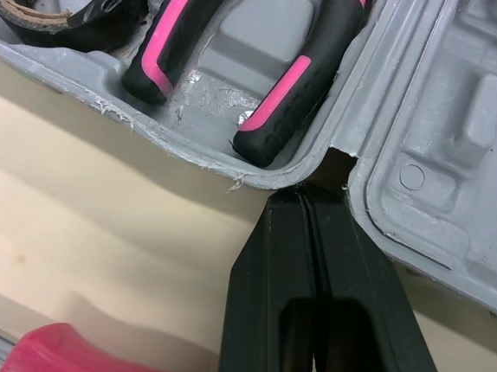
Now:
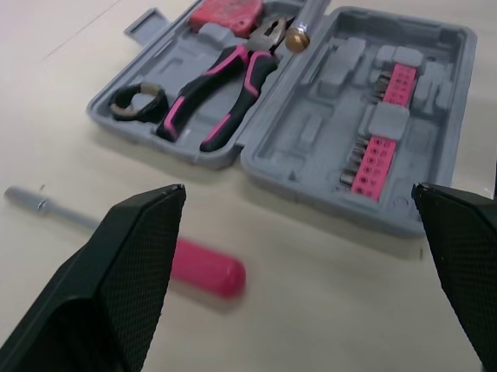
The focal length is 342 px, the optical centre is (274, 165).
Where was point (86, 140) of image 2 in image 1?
out of view
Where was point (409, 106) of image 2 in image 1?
out of view
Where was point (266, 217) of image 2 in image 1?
hidden
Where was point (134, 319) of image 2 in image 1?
on the gripper
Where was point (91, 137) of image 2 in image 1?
out of view
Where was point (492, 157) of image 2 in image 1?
out of view
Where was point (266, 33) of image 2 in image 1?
out of view
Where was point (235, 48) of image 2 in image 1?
out of view
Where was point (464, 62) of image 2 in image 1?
out of view
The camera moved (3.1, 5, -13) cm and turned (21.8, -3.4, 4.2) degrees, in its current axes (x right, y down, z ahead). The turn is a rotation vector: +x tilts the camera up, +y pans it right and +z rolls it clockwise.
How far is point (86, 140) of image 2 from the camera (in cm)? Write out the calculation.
In image 1: out of view, so can't triangulate
Depth by eye ≈ 25.2 cm
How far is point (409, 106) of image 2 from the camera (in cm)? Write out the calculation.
In image 1: out of view, so can't triangulate
Depth by eye ≈ 23.6 cm
